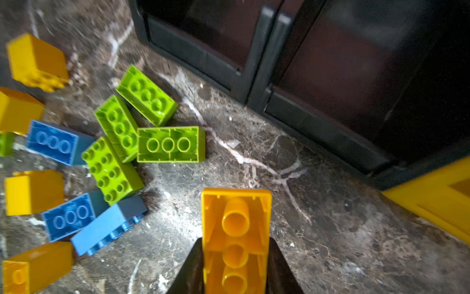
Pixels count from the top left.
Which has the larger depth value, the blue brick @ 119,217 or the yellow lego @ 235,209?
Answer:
The blue brick.
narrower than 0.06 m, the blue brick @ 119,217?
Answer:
Yep.
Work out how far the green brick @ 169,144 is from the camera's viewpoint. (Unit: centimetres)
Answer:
Roughly 16.4 cm.
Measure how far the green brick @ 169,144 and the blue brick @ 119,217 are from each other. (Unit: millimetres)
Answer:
Roughly 79 mm.
